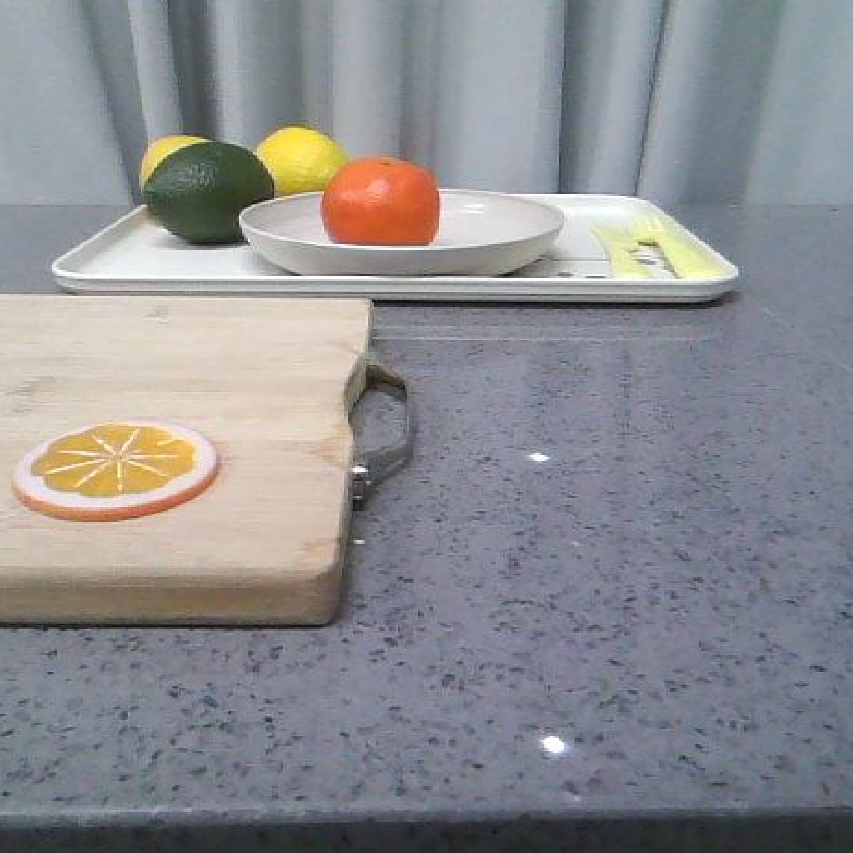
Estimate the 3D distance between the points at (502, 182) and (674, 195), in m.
0.147
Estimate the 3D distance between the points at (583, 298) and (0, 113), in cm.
51.6
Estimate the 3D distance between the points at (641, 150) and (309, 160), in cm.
28.7
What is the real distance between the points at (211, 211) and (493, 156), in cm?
27.8
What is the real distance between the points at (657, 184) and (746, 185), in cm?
11.9
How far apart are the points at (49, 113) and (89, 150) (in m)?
0.040
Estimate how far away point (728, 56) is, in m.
0.741
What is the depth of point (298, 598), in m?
0.222
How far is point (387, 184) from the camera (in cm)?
51.4
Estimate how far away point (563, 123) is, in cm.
78.2
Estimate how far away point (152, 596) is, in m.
0.222
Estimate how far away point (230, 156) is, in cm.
58.2
